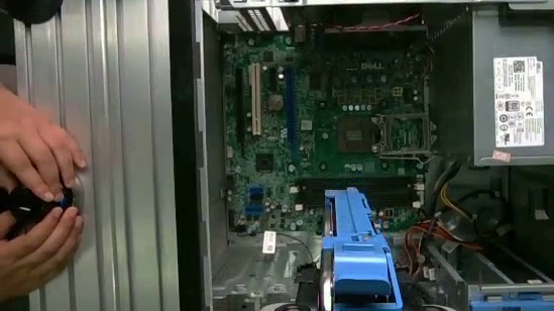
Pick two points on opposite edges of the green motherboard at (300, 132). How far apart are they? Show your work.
Actual size ≈ 24.6 cm
Edges: (226, 134), (431, 131)
Apparent size = sqrt((431 - 226)^2 + (134 - 131)^2) = 205 px
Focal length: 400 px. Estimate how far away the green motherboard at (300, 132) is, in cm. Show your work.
Distance from the camera = focal length * actual size / apparent size = 400 * 24.6 / 205 = 48.0 cm
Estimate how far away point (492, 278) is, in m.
0.395
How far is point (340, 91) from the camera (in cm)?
48.7
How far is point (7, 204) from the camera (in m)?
0.473
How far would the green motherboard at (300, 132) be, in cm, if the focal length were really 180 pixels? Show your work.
Distance from the camera = focal length * actual size / apparent size = 180 * 24.6 / 205 = 21.6 cm
